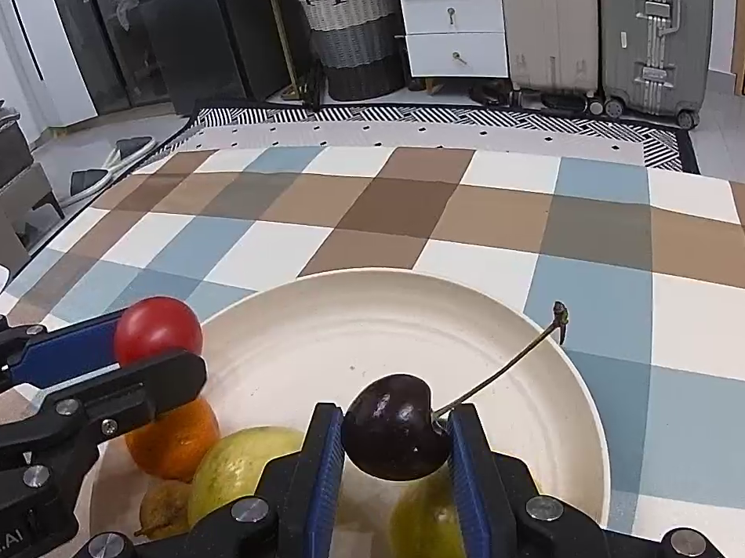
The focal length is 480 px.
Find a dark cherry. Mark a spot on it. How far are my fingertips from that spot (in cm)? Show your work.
Where the fingertips would meet: pixel (398, 434), depth ≈ 12.9 cm
Dark cherry: pixel (394, 436), depth ≈ 11.9 cm
Forward = object depth − fingertip depth = 11.9 − 12.9 = -1.0 cm
Right of the fingertips ≈ -0.1 cm
Down from the fingertips ≈ -0.2 cm
Total distance = √(forward² + right² + down²) = √((-1.0)² + (-0.1)² + (-0.2)²) = 1.0 cm
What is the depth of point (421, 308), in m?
0.240
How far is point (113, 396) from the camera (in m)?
0.119
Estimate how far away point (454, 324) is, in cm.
23.1
